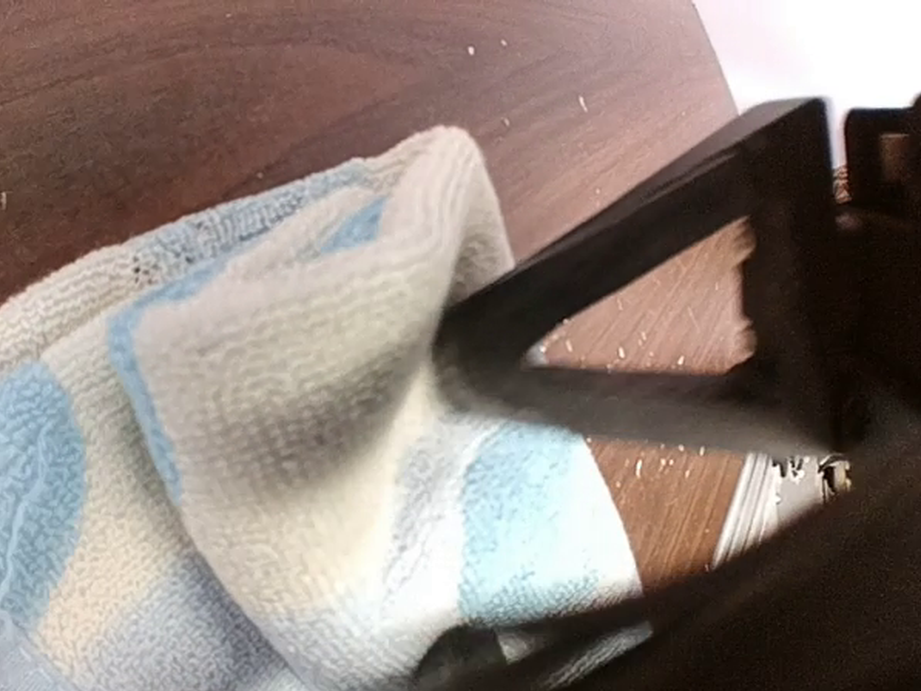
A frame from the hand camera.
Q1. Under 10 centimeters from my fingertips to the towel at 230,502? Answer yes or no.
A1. yes

